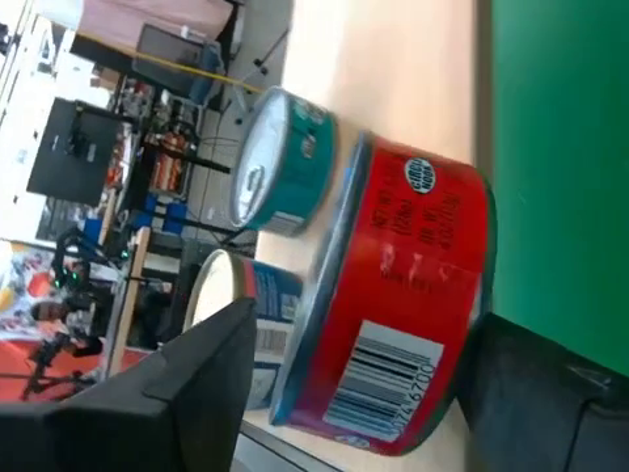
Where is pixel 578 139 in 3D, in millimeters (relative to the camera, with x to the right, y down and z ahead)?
(168, -61, 270)

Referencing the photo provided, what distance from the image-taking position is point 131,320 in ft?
9.393

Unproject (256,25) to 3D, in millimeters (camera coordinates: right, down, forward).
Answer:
(-613, -2204, 4442)

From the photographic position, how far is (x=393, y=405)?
0.298 ft

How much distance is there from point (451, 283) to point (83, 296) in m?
3.494

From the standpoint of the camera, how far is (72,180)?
2730 mm

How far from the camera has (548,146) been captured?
0.288 metres

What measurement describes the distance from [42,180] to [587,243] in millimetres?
3077

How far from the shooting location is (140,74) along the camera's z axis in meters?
3.999

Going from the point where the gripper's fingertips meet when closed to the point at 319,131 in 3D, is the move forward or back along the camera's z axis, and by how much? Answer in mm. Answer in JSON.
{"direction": "forward", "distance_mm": 117}

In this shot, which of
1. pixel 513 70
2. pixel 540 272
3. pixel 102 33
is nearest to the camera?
pixel 540 272

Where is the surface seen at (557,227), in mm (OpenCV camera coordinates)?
(154, -5, 269)

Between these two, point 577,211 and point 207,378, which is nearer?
point 207,378

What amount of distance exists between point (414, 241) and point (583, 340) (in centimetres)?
20.9

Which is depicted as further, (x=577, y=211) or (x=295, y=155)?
(x=577, y=211)

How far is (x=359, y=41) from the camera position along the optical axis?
0.241 meters

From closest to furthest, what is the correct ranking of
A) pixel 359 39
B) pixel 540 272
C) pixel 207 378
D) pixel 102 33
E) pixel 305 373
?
pixel 207 378, pixel 305 373, pixel 359 39, pixel 540 272, pixel 102 33

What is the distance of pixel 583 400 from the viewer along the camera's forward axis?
5.8 centimetres

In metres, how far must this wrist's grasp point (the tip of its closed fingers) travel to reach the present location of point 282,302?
0.104

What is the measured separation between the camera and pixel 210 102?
438.5 centimetres

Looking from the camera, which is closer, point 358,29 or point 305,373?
point 305,373

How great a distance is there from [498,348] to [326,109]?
0.647 feet

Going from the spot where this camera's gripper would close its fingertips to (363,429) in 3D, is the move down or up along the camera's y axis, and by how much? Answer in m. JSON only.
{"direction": "down", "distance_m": 0.023}

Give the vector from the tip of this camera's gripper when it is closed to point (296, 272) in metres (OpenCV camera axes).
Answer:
(-0.019, 0.000, 0.130)

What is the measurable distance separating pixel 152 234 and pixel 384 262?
9.450 ft

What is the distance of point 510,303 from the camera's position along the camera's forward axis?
0.286 metres

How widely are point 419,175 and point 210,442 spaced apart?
2.66 inches
